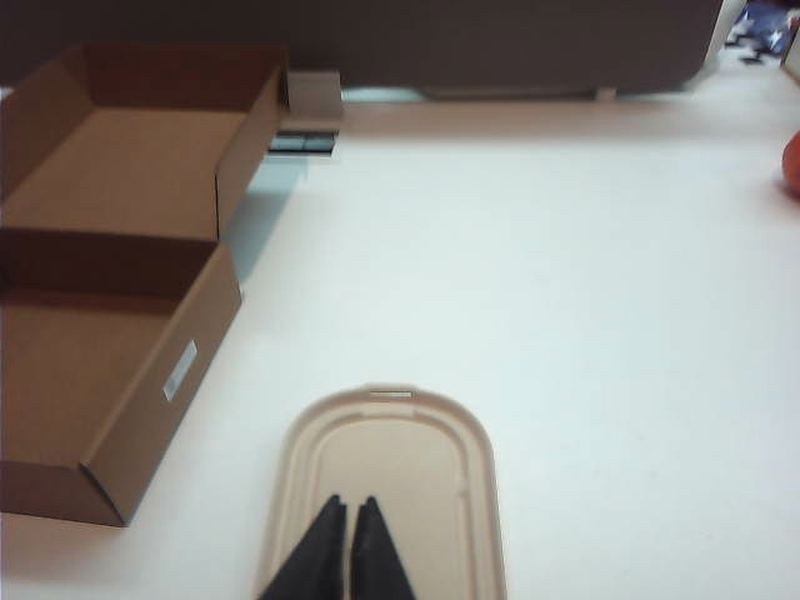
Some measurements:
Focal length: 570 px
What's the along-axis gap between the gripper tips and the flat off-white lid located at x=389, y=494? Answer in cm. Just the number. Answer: 15.6
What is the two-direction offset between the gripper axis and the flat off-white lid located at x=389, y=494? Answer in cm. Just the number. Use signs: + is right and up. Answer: [-0.4, -18.3]
